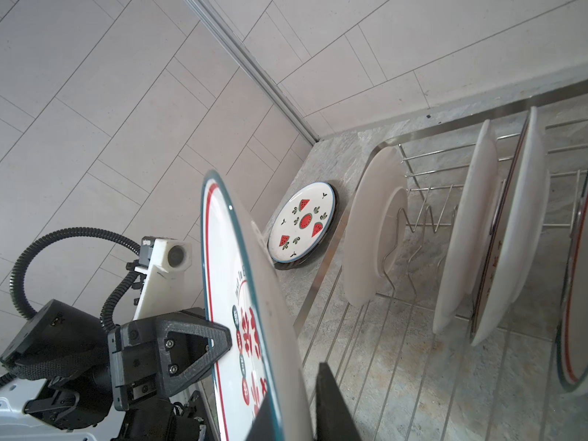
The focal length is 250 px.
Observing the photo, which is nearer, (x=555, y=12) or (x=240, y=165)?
(x=555, y=12)

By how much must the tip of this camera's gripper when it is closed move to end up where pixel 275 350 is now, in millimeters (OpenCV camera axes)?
(-5, -25, -28)

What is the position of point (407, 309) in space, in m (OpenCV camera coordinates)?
(0.151, 0.113, 0.323)

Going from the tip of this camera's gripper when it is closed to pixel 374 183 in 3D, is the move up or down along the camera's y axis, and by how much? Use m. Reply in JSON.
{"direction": "up", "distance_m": 0.090}

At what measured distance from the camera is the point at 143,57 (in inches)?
25.18

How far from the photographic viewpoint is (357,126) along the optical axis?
722 millimetres

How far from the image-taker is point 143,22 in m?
0.634

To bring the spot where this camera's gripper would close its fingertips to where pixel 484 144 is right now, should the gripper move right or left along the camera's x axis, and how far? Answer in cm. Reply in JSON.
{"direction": "right", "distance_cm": 13.4}

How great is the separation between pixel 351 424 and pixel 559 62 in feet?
1.803

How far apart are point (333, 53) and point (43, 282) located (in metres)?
0.828

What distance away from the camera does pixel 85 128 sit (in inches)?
23.41

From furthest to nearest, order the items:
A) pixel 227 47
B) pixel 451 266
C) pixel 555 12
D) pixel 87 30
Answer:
pixel 227 47 > pixel 87 30 > pixel 555 12 > pixel 451 266

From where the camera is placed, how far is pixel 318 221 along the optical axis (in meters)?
0.544

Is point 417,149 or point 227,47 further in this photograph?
point 227,47

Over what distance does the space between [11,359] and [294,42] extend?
698 millimetres

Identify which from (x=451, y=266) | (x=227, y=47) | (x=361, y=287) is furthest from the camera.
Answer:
(x=227, y=47)

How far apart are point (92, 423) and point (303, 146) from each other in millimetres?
804

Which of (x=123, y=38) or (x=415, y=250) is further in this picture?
(x=123, y=38)

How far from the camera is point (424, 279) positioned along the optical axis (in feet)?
1.081

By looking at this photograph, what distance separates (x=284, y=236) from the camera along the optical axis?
614mm

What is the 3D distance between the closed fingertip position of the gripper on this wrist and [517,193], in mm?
155

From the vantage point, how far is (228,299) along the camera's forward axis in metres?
0.201

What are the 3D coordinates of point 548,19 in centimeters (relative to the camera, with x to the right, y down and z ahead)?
(34.1, -25.0, 34.8)

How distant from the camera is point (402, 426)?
0.841 feet

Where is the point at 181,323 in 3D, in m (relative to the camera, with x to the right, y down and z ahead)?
(-0.101, 0.087, 0.218)

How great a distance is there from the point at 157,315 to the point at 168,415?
30.2 centimetres

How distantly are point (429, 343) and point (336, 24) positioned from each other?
1.845 feet
